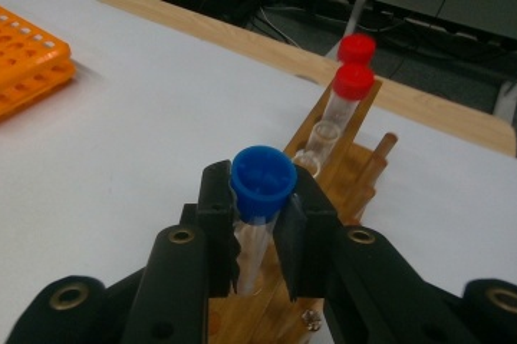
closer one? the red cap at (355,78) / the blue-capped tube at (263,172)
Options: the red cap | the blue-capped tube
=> the blue-capped tube
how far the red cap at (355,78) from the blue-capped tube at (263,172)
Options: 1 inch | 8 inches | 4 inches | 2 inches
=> 4 inches
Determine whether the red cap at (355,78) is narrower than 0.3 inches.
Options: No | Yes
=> No
